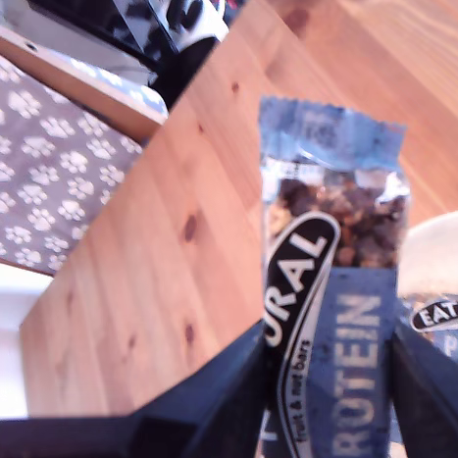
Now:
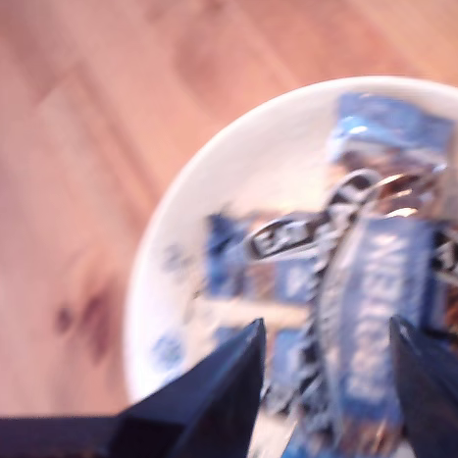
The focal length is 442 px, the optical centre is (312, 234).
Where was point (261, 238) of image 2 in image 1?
[424, 313]
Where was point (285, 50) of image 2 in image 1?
[431, 176]
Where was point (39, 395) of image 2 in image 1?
hidden
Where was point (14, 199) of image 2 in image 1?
[228, 277]
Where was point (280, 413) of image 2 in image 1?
hidden
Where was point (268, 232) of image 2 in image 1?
[429, 309]
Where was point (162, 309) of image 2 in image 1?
hidden
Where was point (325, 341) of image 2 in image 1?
out of view
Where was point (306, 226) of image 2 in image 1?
[457, 306]
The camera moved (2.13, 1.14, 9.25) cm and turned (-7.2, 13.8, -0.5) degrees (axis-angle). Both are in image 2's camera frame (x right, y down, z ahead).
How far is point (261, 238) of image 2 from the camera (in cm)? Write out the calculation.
In image 1: (424, 313)
Lens distortion: small
Without the rotation = (424, 313) rotated by (7.2, -13.8, 0.5) degrees = (314, 255)
Disparity in x = 314 - 261 = 53 px
Pixels from centre = 314 - 312 = 2 px
Depth = (focal length · move right - pixels from centre · move ahead) / disparity = (442 · 2.13 - 2 · 9.25) / 53 = (941.46 - 18.5) / 53 = 922.96 / 53 = 17.4 cm
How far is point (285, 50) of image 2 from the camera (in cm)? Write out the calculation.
In image 1: (431, 176)
Lens distortion: small
Without the rotation = (431, 176) rotated by (7.2, -13.8, 0.5) degrees = (324, 122)
Disparity in y = 122 - 50 = 72 px
Pixels from centre = 122 - 234 = -112 px
Depth = (focal length · move down - pixels from centre · move ahead) / disparity = (442 · 1.14 - (-112) · 9.25) / 72 = (503.88 - (-1036)) / 72 = 1539.88 / 72 = 21.4 cm
